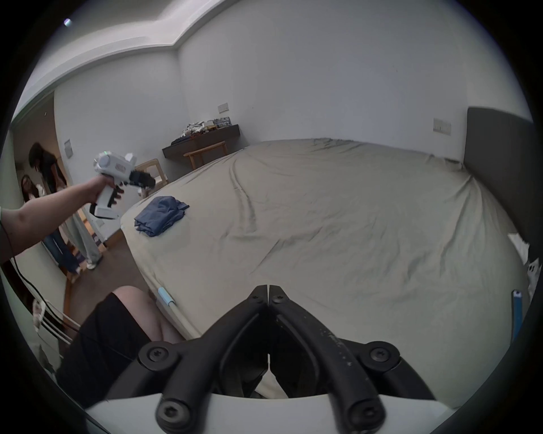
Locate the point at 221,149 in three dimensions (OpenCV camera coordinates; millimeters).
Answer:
(-524, -710, 1537)

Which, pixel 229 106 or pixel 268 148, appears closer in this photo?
pixel 268 148

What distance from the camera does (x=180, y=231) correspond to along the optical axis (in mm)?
455

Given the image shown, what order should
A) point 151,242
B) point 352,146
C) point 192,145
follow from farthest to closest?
point 192,145 > point 352,146 > point 151,242

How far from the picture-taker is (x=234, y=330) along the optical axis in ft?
0.193

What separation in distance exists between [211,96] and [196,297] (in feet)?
7.171

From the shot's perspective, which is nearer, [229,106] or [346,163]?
[346,163]

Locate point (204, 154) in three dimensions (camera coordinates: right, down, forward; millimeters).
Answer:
(-750, -713, 1617)

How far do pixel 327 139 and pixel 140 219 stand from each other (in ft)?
4.629

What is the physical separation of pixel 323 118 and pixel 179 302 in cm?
149.4

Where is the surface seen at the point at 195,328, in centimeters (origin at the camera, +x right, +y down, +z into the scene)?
(-12.8, 18.6, 20.8)

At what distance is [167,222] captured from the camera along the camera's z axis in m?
0.488

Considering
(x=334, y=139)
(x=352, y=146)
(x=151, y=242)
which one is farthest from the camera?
(x=334, y=139)

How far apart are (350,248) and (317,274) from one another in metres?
0.094

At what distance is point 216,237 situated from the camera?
40.1 cm

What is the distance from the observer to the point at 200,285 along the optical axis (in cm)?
28.4

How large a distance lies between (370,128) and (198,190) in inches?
51.48

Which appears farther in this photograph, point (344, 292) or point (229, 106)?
point (229, 106)

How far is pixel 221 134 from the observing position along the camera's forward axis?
1506mm

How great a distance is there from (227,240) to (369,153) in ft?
3.166

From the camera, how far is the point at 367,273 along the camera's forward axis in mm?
246

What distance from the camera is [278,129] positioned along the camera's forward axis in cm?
144.3

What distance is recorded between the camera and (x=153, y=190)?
135.7 centimetres
